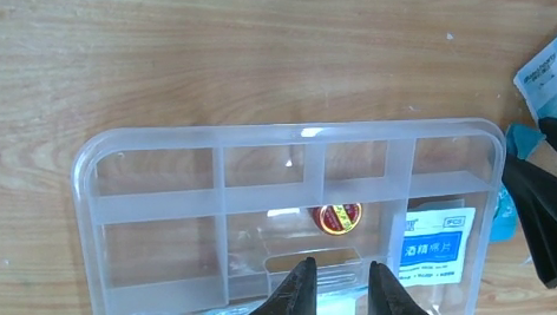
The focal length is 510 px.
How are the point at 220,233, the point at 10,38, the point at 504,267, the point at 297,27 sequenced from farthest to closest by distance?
the point at 504,267 > the point at 220,233 > the point at 297,27 > the point at 10,38

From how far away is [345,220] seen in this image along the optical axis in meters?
0.27

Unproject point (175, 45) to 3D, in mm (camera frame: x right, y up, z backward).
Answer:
(-42, 46, -228)

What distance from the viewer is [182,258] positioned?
25.7 cm

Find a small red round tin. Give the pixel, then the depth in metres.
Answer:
(335,217), 0.264 metres

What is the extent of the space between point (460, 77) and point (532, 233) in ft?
0.30

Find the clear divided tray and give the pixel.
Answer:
(91,229)

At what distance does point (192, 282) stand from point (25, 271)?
7.4 centimetres

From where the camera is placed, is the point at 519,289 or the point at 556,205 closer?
the point at 556,205

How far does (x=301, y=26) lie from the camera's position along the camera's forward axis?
23.7 cm

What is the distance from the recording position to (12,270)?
24.2cm

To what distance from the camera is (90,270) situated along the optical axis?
0.763ft

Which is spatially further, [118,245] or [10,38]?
[118,245]

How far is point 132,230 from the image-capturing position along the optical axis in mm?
248

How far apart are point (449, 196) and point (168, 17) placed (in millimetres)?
166

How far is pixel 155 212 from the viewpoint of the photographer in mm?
235

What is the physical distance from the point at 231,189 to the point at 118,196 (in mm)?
51

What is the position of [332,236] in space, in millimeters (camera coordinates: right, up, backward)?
(29, -42, -270)

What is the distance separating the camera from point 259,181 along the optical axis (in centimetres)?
25.4
